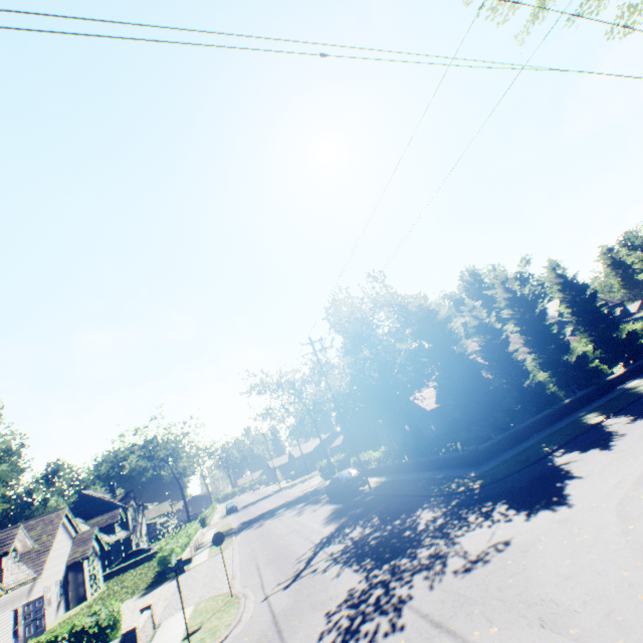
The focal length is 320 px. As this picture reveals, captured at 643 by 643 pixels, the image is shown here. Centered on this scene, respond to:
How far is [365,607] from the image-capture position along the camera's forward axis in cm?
794

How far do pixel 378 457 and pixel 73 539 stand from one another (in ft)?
96.5

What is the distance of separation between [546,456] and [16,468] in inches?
3892

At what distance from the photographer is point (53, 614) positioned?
955 inches

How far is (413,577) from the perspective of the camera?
8.41m

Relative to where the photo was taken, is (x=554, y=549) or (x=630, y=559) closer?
(x=630, y=559)

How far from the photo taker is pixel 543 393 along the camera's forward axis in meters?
20.7

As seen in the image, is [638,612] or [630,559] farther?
[630,559]

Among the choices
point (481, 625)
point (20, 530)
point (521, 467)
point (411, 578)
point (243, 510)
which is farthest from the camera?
point (243, 510)

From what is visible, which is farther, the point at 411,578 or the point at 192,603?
the point at 192,603

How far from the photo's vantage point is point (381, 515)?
15.3 metres

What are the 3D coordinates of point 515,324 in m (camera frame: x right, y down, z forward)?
(14.43, 0.19, 23.86)

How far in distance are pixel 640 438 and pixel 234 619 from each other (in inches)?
591

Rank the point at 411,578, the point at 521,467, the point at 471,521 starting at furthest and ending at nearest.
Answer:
the point at 521,467, the point at 471,521, the point at 411,578

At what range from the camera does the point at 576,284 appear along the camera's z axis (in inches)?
1048

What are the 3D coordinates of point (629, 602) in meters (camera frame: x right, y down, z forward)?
(4.73, 4.31, 4.94)

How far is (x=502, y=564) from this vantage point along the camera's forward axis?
24.0 ft

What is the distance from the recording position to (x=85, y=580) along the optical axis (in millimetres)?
27828

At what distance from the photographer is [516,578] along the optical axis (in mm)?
6629

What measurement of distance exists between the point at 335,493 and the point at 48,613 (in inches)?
894

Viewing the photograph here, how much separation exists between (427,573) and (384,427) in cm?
3624

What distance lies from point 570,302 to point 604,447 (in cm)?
1939

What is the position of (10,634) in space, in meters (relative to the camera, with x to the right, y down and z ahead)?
(-19.00, 19.12, 19.64)
